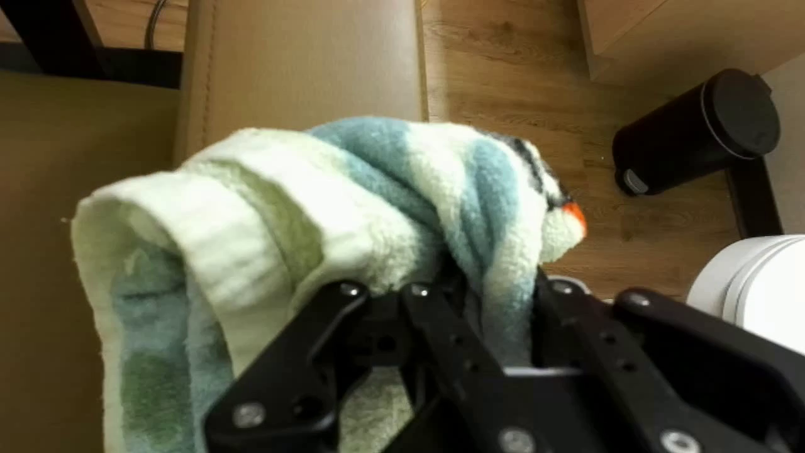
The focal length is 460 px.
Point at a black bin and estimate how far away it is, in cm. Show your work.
Location: (714, 129)
Endpoints: (679, 96), (707, 173)
Size in pixels = sqrt((707 - 679)^2 + (173 - 96)^2) = 82 px
Real size: about 19.2 cm
Depth = focal length * real size / size in pixels = 460 * 19.2 / 82 = 107.7 cm
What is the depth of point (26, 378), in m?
0.31
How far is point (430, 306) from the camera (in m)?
0.12
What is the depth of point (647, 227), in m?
1.20
